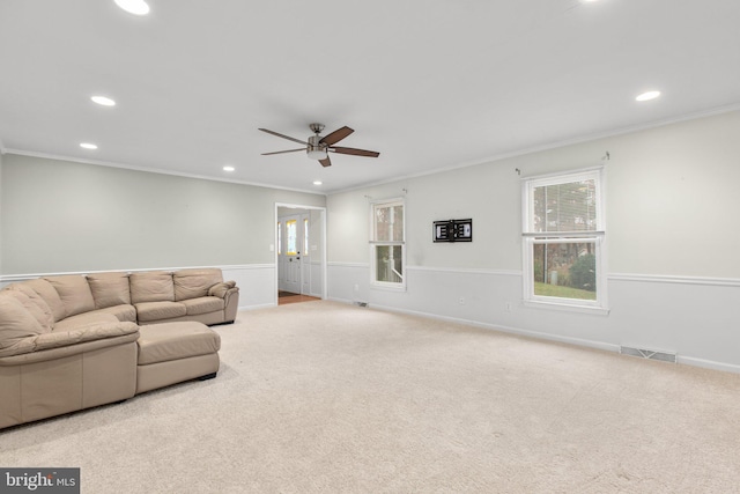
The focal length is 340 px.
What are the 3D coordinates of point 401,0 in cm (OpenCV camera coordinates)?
(17, -133, 183)

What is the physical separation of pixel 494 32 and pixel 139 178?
567cm

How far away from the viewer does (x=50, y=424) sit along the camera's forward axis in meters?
2.37

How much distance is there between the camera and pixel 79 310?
163 inches

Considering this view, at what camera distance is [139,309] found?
14.7 ft

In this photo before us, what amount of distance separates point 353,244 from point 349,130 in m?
4.37

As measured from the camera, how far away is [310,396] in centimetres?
280

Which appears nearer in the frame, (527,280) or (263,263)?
(527,280)

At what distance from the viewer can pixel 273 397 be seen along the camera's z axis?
278 centimetres

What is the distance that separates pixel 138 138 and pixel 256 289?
3483mm

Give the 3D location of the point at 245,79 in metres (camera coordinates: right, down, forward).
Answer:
(-0.98, -1.32, 2.67)

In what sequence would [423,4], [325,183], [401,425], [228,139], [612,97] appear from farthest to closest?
[325,183] > [228,139] > [612,97] > [401,425] > [423,4]

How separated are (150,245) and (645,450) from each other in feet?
21.3

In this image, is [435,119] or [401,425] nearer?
[401,425]

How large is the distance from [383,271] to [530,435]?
473cm

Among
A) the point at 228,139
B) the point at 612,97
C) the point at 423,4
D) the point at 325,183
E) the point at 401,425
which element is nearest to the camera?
the point at 423,4

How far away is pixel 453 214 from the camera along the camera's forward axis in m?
5.46

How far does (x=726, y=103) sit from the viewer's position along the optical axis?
3.16 m

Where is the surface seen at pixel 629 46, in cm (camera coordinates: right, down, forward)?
(173, -134, 226)

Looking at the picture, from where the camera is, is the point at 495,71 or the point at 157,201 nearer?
the point at 495,71

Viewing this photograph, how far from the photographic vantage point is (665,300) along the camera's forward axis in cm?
358

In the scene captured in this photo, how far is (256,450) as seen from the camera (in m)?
2.06

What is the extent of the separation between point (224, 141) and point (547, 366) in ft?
14.6
